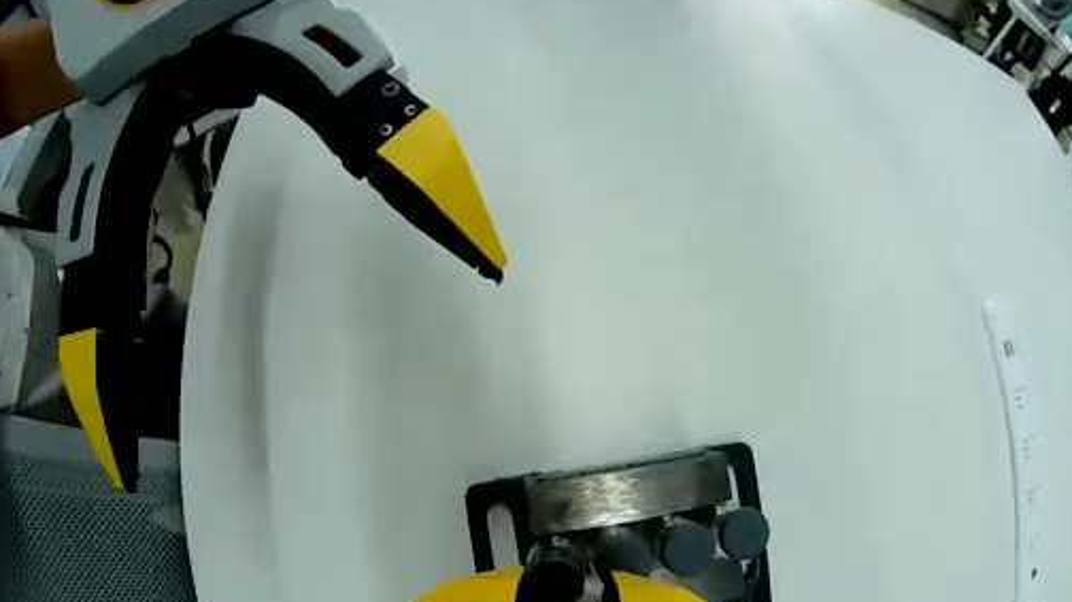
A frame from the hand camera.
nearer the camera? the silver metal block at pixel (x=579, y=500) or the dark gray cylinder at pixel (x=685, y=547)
The dark gray cylinder is closer to the camera.
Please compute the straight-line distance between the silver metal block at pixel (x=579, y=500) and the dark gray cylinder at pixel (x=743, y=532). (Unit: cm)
Straight line: 6.1 centimeters.
